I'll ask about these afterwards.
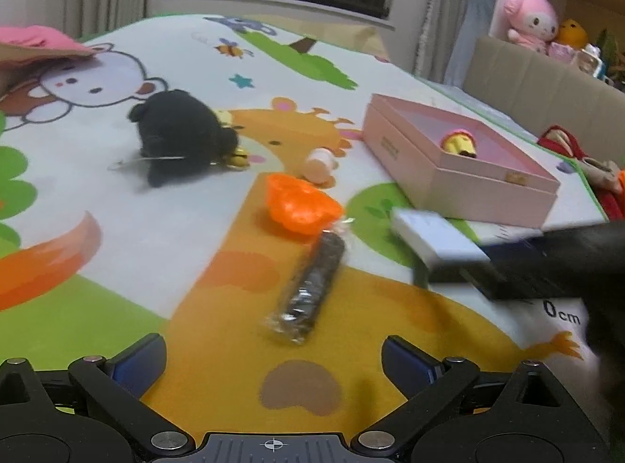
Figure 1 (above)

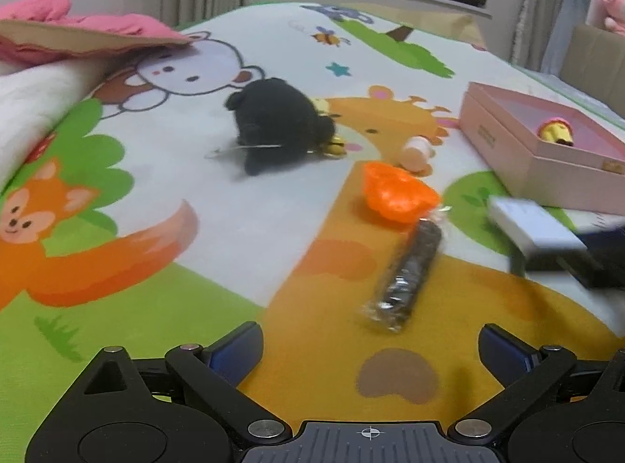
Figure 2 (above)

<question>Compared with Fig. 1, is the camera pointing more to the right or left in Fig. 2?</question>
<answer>Left.</answer>
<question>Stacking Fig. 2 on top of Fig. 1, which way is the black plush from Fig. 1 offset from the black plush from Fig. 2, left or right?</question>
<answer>Left.</answer>
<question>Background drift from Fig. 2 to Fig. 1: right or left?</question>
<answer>Left.</answer>
